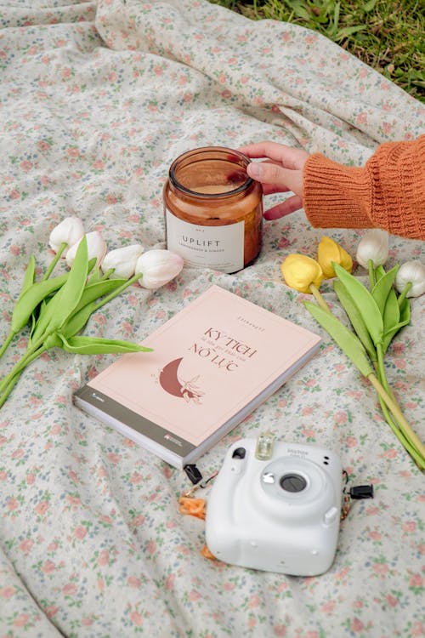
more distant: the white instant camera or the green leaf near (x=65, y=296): the green leaf
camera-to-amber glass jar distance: 120.7 centimeters
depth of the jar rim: 126.1 centimeters
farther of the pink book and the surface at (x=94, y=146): the surface at (x=94, y=146)
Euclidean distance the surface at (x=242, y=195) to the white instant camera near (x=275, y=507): 36.9 centimeters
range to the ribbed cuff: 123.7 centimeters
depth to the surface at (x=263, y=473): 100.3 centimeters
